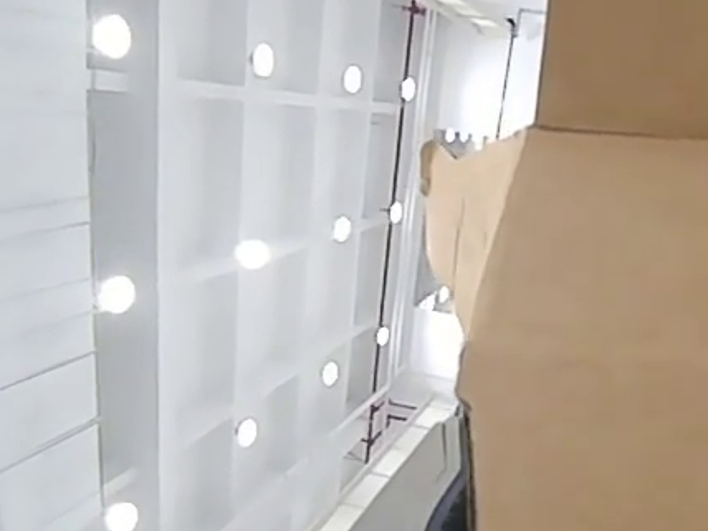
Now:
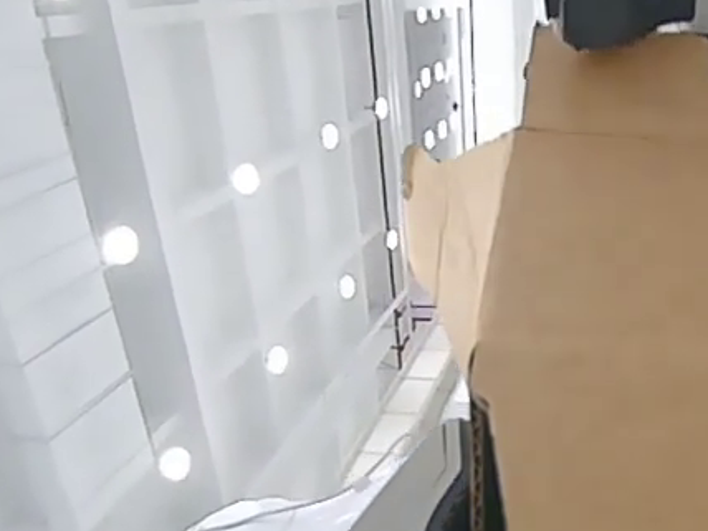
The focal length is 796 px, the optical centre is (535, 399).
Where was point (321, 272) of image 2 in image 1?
[307, 355]
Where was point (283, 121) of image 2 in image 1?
[300, 208]
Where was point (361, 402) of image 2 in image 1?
[321, 489]
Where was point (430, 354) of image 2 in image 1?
[397, 453]
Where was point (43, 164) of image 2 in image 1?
[60, 205]
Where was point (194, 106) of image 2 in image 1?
[218, 178]
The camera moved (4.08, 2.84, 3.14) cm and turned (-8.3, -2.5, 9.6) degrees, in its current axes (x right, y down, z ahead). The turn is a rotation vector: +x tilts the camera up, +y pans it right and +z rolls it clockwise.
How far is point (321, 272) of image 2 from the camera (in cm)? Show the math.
In image 1: (307, 355)
Lens distortion: small
With the camera's turn undone = (307, 355) rotated by (8.3, 2.5, -9.6) degrees = (327, 276)
Parallax in x = 327 - 321 = 6 px, too small to triangulate
Estimated depth ≈ 615.2 cm
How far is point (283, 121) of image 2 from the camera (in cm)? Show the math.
In image 1: (300, 208)
Lens distortion: small
With the camera's turn undone = (300, 208) rotated by (8.3, 2.5, -9.6) degrees = (289, 126)
Parallax in x = 289 - 283 = 6 px, too small to triangulate
Estimated depth ≈ 564.8 cm
